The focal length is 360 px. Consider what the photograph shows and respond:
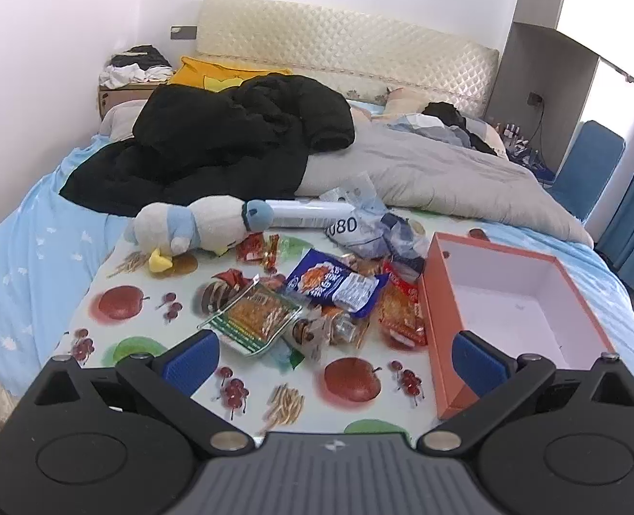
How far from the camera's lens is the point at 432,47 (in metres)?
1.784

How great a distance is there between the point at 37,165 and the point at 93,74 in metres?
0.631

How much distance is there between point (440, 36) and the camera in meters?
1.746

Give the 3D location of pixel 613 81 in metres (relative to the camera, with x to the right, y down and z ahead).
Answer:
(1.710, -1.023, 1.374)

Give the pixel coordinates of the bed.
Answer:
(23,246)

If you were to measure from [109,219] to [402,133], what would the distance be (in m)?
1.069

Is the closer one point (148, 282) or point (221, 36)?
point (148, 282)

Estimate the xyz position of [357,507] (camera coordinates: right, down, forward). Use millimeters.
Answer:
(6, 38, 45)

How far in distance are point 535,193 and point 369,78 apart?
1237 mm

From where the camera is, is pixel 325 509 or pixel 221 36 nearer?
pixel 325 509

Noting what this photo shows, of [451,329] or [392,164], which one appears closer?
[451,329]

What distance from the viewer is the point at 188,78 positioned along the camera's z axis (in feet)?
5.448

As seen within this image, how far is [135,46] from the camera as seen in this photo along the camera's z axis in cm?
178.3

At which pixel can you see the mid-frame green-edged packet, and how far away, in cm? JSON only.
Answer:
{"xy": [253, 320], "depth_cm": 55.5}

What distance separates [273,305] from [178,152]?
1.550ft

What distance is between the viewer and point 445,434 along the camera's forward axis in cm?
6.1

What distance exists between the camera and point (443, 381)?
1.601ft

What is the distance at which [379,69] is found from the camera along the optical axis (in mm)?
1869

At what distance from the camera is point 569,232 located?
96.1cm
